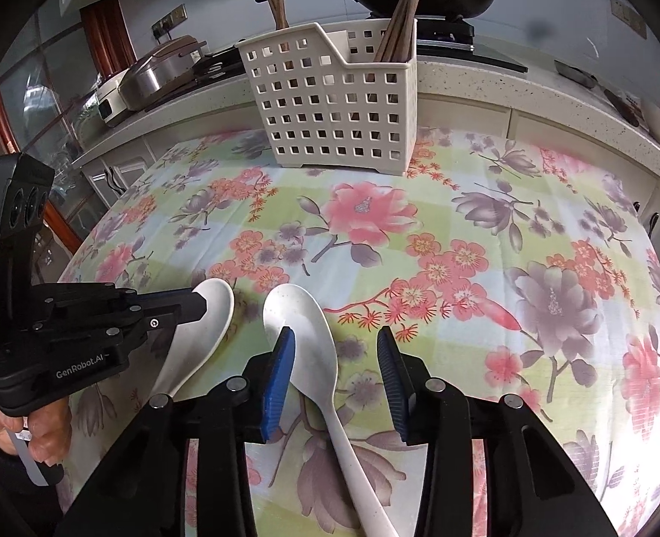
Operator: quick check: the perforated utensil caddy at pixel (338, 111) or the speckled white spoon at pixel (308, 335) closer to cam?
Robot: speckled white spoon
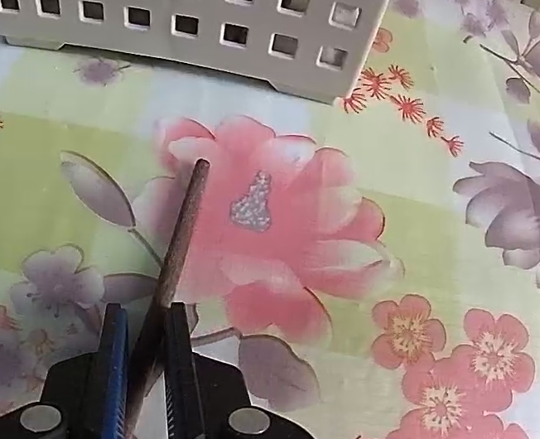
Operator: quick check: pixel (528, 122) or pixel (386, 264) closer to cam?
Robot: pixel (386, 264)
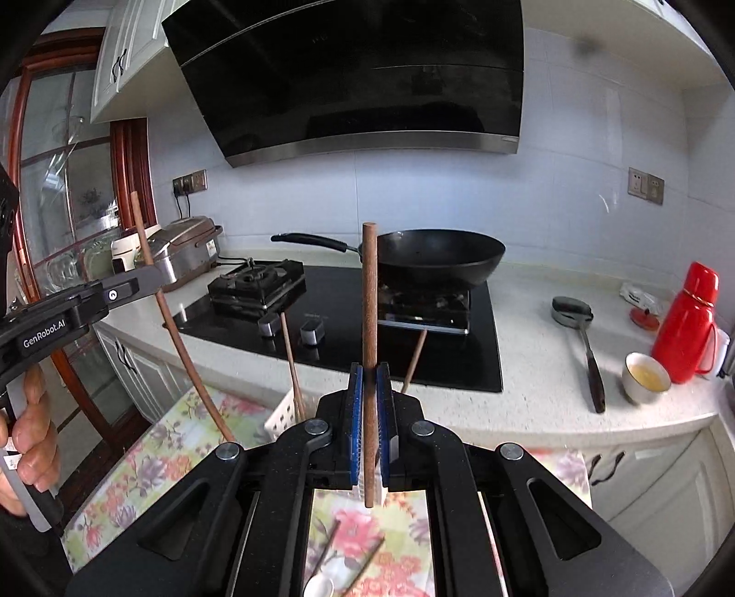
Operator: quick check: pixel (172, 212) or pixel (390, 223) closer to cam?
Robot: pixel (390, 223)
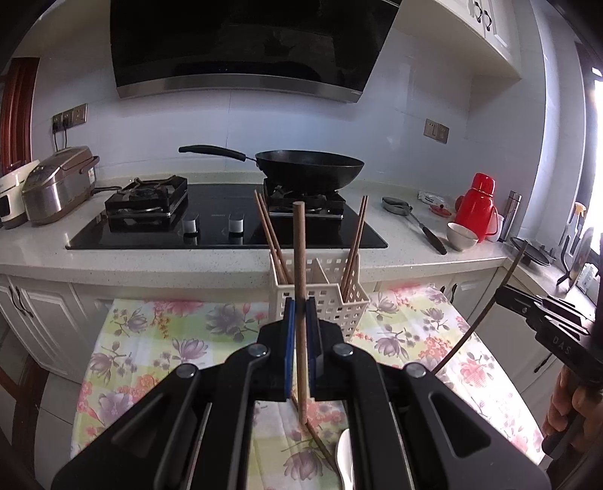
Operator: quick check: the floral tablecloth at pixel (181, 339) or the upright wooden chopstick at pixel (300, 286) closer to cam?
Robot: upright wooden chopstick
